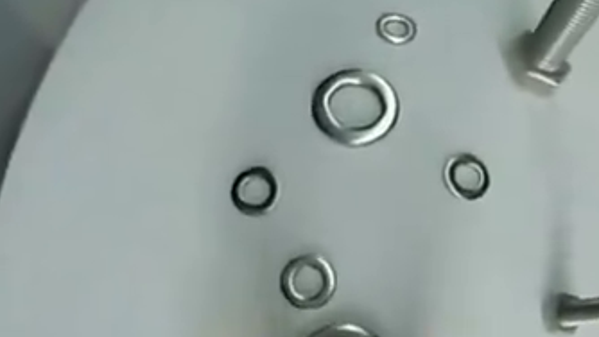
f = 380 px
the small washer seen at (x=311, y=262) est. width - 1.9 cm
